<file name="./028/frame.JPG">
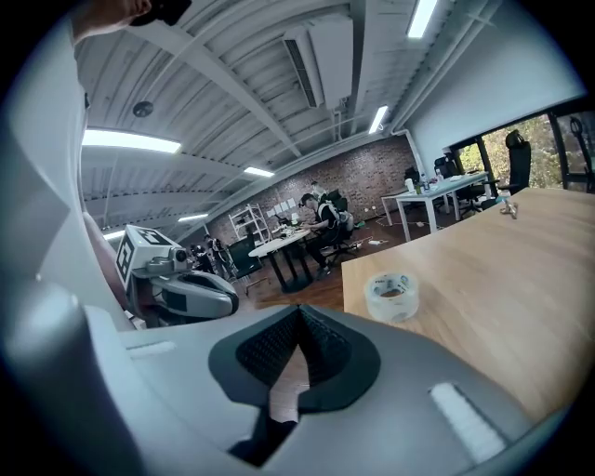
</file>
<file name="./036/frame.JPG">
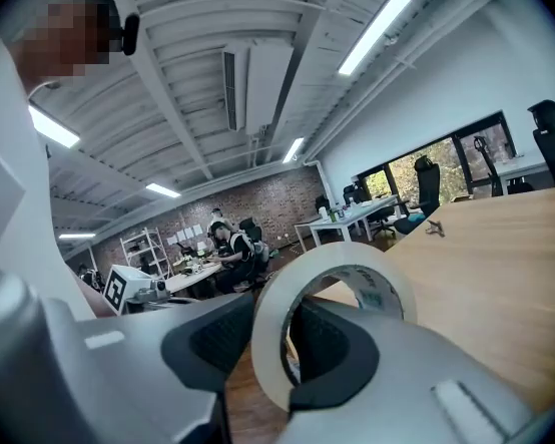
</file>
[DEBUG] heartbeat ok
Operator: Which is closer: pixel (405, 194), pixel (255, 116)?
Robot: pixel (255, 116)
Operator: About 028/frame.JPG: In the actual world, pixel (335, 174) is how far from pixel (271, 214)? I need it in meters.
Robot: 2.40
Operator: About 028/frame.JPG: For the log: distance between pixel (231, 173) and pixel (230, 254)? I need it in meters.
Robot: 2.34
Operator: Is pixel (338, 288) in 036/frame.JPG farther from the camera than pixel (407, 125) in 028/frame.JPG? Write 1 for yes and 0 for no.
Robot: 0
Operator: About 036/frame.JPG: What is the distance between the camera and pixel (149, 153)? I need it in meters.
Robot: 2.09
